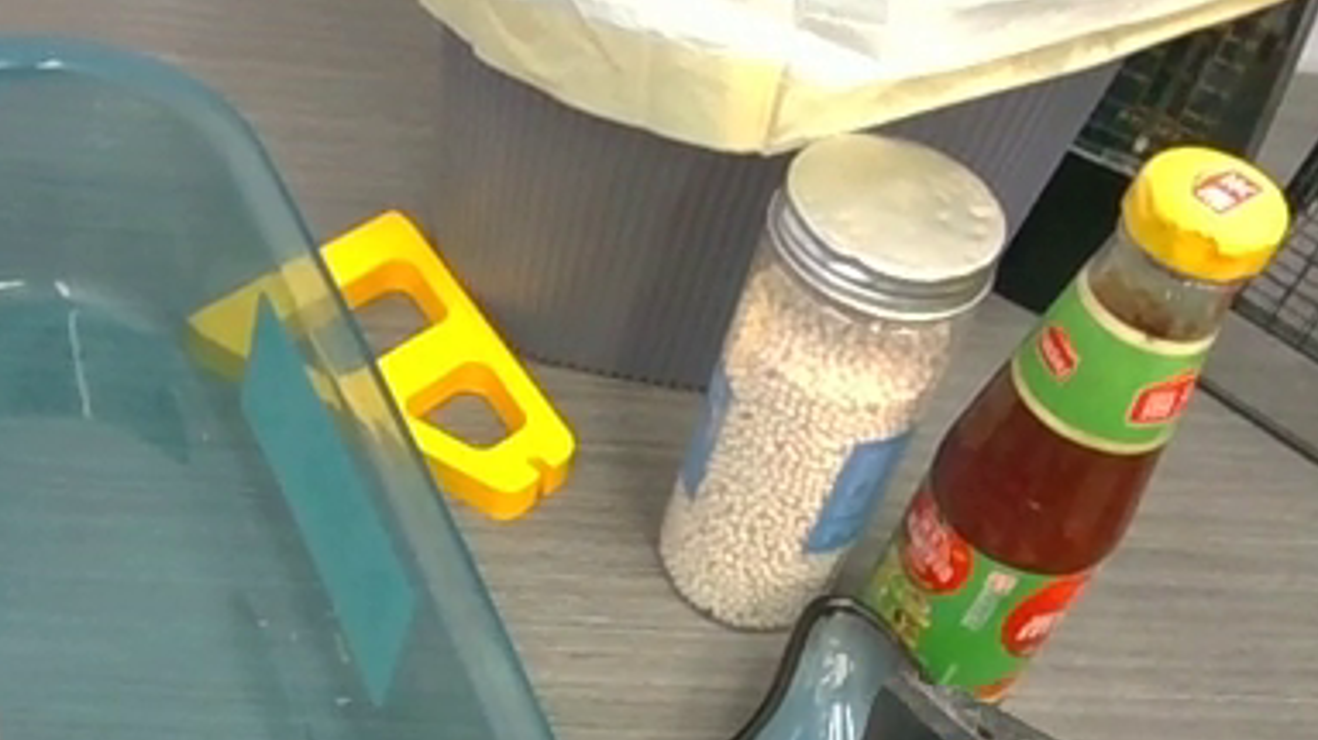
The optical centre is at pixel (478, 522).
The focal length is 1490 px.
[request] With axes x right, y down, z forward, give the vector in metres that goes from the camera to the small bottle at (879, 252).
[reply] (0.097, -0.065, 0.359)
